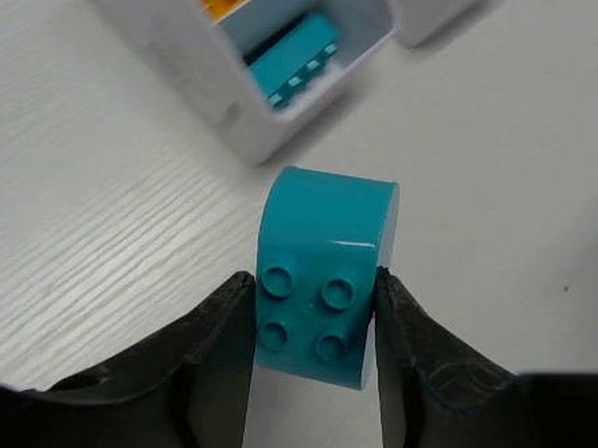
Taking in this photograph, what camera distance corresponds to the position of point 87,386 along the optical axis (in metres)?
0.07

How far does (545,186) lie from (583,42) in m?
0.14

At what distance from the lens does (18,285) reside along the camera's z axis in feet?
0.88

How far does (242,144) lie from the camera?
0.29m

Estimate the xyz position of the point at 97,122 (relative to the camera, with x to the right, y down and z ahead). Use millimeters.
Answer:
(-108, -54, 294)

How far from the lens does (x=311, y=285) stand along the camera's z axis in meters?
0.14

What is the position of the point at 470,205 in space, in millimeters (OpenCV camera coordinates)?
(114, -12, 346)

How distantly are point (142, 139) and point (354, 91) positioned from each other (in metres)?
0.13

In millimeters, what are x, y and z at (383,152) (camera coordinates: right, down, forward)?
(54, -45, 337)

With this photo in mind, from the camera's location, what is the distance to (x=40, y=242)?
10.78 inches

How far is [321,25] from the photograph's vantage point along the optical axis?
30.2 centimetres

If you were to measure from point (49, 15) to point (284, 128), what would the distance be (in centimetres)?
15.3

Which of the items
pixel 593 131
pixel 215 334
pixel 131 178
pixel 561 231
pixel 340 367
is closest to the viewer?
pixel 215 334

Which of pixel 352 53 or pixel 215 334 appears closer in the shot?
pixel 215 334

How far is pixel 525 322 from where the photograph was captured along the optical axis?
13.27 inches

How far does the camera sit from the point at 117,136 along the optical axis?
295mm

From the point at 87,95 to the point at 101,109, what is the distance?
0.01 m

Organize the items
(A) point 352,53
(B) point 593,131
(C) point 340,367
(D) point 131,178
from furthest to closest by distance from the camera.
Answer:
(B) point 593,131, (A) point 352,53, (D) point 131,178, (C) point 340,367

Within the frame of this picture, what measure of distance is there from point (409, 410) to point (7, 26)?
12.06 inches

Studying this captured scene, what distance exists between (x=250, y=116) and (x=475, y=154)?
17.5 cm

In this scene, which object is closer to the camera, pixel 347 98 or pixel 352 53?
pixel 352 53

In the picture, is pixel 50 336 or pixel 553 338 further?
pixel 553 338

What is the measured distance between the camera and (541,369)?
0.33 m
